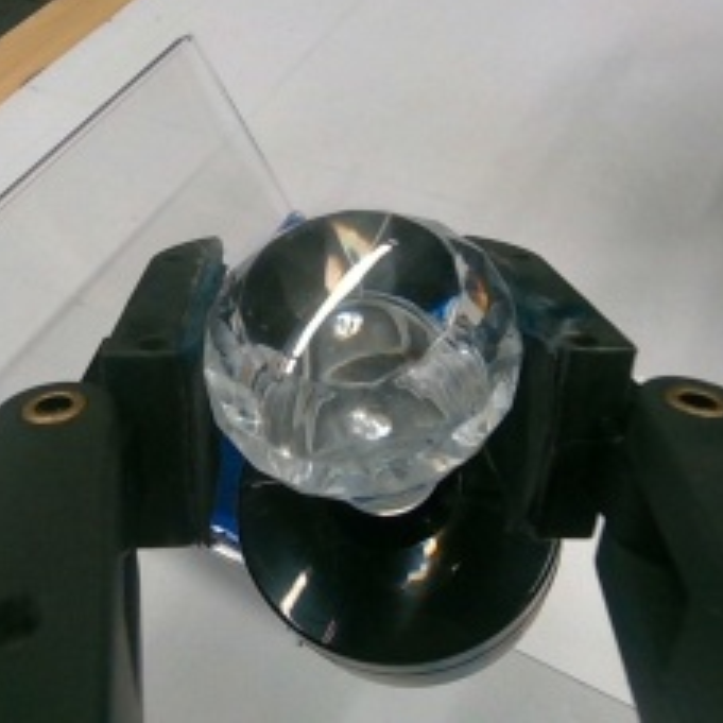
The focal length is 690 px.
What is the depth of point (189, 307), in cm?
9.2
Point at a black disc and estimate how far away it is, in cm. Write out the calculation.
Position in the image: (406, 590)
Edge pixels: (255, 579), (551, 567)
Span in the image = sqrt((551 - 255)^2 + (579 - 567)^2) = 296 px
Real span ≈ 4.2 cm
Distance = focal length * real span / span in the image = 690 * 4.2 / 296 = 9.8 cm
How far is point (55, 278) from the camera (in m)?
0.225
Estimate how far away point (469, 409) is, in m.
0.085
